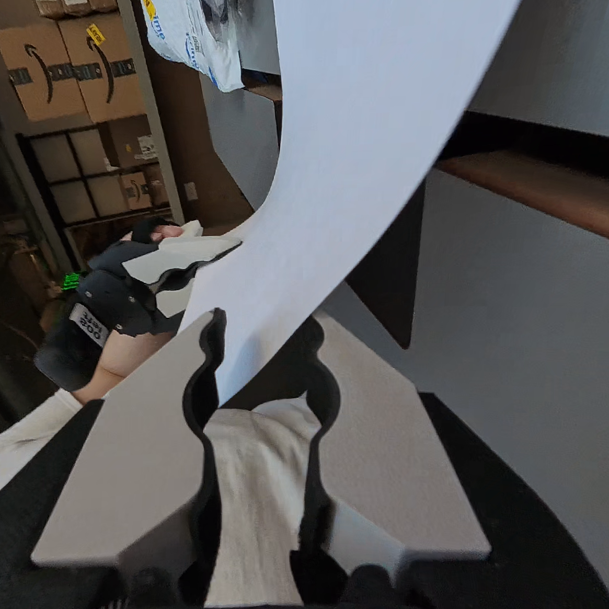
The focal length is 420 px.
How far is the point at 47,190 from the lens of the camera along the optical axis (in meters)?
4.519

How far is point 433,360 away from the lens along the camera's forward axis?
19.9 centimetres

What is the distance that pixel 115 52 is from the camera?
7.494 feet

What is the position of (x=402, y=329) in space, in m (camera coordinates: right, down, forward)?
(0.050, 0.015, 0.225)

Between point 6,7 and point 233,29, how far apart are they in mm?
4817

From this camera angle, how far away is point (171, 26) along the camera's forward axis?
2.058 feet

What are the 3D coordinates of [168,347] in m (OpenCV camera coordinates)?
(-0.036, 0.012, 0.108)

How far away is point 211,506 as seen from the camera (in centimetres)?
7.1

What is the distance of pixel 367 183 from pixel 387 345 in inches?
4.20

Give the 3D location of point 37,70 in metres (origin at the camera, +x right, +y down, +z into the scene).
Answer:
(-1.402, -1.199, 2.223)

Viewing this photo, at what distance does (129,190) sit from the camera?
3095mm

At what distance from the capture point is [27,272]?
4.366 m

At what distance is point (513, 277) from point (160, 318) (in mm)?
306

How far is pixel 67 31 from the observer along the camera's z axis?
2.189 metres

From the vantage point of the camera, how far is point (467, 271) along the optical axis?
0.534 feet
